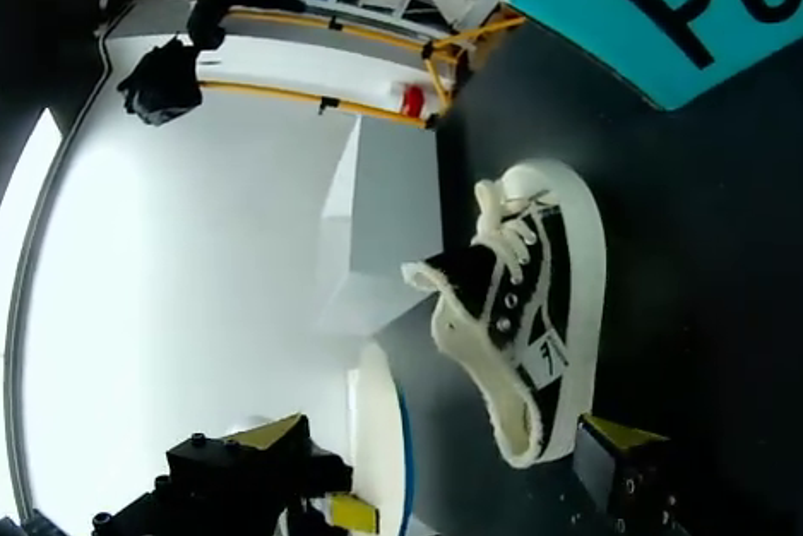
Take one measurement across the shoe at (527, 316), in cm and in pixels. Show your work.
Actual size ≈ 14.3 cm
Endpoints: (447, 355), (605, 280)
Size in the image = √((605 - 447)² + (355 - 280)²) = 175 px
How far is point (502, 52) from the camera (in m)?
0.427
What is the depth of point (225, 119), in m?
1.595
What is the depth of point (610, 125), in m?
0.264
